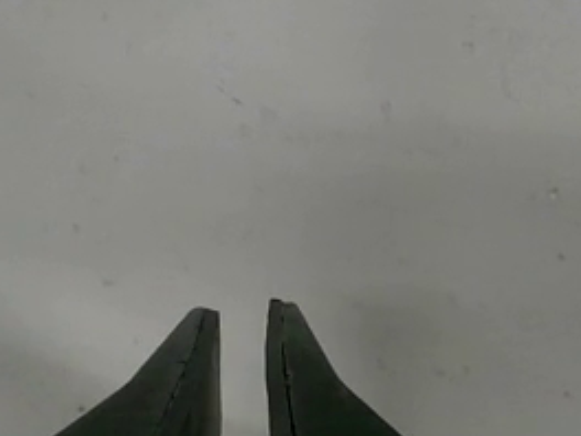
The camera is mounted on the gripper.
**Question:** What's the distance from my viewpoint to point [315, 157]? Round it. Say it as you would aloud.
**Answer:** Twenty-three centimetres.

**Question:** dist point [47, 293] to point [192, 120]? Round it. Say it as you would aloud.
**Answer:** Nine centimetres.

**Question:** How far into the scene is point [425, 20], counting from the camera? Round it. Say it as you would aloud.
**Answer:** Twenty-one centimetres.

**Question:** please estimate depth for point [458, 379]
Round it. Say it as you would aloud.
**Answer:** Twenty-two centimetres.

**Question:** quick check: point [192, 120] or point [47, 293] closer to cam?
**Answer:** Point [192, 120].

